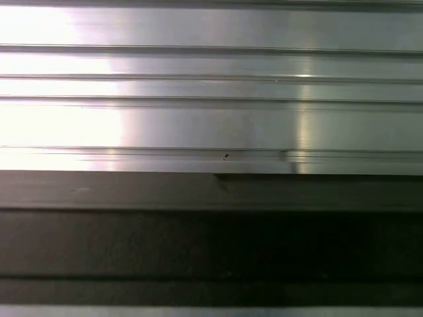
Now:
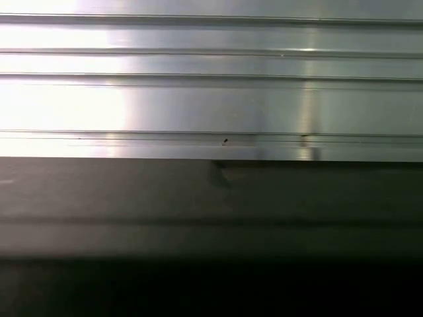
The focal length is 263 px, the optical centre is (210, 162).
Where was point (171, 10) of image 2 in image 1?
[171, 38]
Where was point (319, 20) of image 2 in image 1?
[311, 47]
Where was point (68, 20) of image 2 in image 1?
[73, 47]
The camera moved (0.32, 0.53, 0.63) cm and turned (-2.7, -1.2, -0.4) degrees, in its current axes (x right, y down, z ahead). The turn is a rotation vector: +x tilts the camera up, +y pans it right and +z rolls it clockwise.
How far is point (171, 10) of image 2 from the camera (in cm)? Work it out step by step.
In image 1: (171, 38)
Lens distortion: small
Corrected for the turn = (171, 38) rotated by (2.7, 1.2, 0.4) degrees = (177, 23)
Parallax in y = 23 - 10 = 13 px
Pixels from centre = 23 - 162 = -139 px
Depth = (focal length * move down - pixels from centre * move ahead) / parallax = (263 * 0.53 - (-139) * 0.63) / 13 = (139.39 - (-87.57)) / 13 = 226.96 / 13 = 17.5 cm
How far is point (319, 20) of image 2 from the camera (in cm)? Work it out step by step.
In image 1: (311, 47)
Lens distortion: small
Corrected for the turn = (311, 47) rotated by (2.7, 1.2, 0.4) degrees = (321, 32)
Parallax in y = 32 - 20 = 12 px
Pixels from centre = 32 - 162 = -130 px
Depth = (focal length * move down - pixels from centre * move ahead) / parallax = (263 * 0.53 - (-130) * 0.63) / 12 = (139.39 - (-81.9)) / 12 = 221.29 / 12 = 18.4 cm
